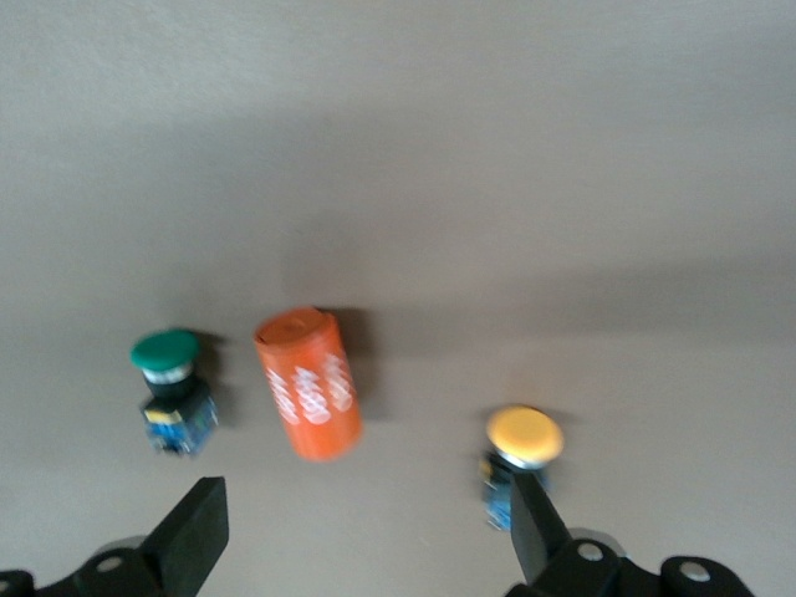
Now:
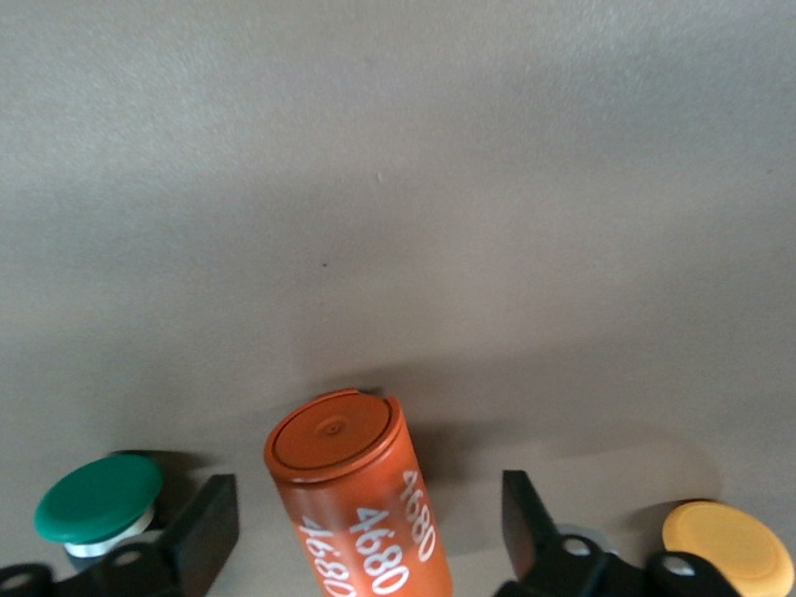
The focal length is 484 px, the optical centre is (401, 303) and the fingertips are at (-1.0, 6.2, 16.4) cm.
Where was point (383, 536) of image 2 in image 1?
[315, 389]
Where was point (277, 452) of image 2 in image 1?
[261, 334]
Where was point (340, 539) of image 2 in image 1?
[289, 385]
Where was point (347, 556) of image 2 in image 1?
[292, 396]
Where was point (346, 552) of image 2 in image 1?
[292, 393]
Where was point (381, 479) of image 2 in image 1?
[313, 355]
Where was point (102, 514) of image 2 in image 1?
[164, 358]
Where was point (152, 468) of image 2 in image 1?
[193, 339]
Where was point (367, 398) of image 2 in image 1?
[316, 311]
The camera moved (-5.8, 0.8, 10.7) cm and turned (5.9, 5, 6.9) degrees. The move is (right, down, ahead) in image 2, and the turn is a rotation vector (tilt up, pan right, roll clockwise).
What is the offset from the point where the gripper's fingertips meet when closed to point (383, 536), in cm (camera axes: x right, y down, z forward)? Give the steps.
Same point in image 1: (315, 389)
Lens distortion: small
With the camera's turn undone = (315, 389) rotated by (-5.9, -5, -6.9) degrees = (283, 457)
Parallax in x = 283 - 383 = -100 px
Pixels from centre = 283 - 401 = -118 px
Depth = (focal length * move right - pixels from centre * move ahead) / parallax = (484 * (-5.8) - (-118) * 10.7) / (-100) = (-2807.2 - (-1262.6)) / (-100) = -1544.6 / (-100) = 15.4 cm
Right of the camera = (x - centre x) * depth / focal length = (383 - 401) * 15.4 / 484 = -0.6 cm
Down from the camera = (y - centre y) * depth / focal length = (536 - 303) * 15.4 / 484 = 7.4 cm
From the fingertips = (right, down, depth) - fingertips = (-0.6, 7.4, 15.4) - (-1.0, 6.2, 16.4) = (0.4, 1.2, -1.0) cm
Between the fingers? maybe
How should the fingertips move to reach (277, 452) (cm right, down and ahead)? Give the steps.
Same point in image 1: (261, 334)
Lens distortion: small
With the camera's turn undone = (261, 334) rotated by (-5.9, -5, -6.9) degrees = (220, 406)
Parallax in x = 220 - 277 = -57 px
Pixels from centre = 220 - 401 = -181 px
Depth = (focal length * move right - pixels from centre * move ahead) / parallax = (484 * (-5.8) - (-181) * 10.7) / (-57) = (-2807.2 - (-1936.7)) / (-57) = -870.5 / (-57) = 15.3 cm
Right of the camera = (x - centre x) * depth / focal length = (277 - 401) * 15.3 / 484 = -3.9 cm
Down from the camera = (y - centre y) * depth / focal length = (452 - 303) * 15.3 / 484 = 4.7 cm
From the fingertips = (right, down, depth) - fingertips = (-3.9, 4.7, 15.3) - (-1.0, 6.2, 16.4) = (-2.9, -1.5, -1.1) cm
Between the fingers? maybe
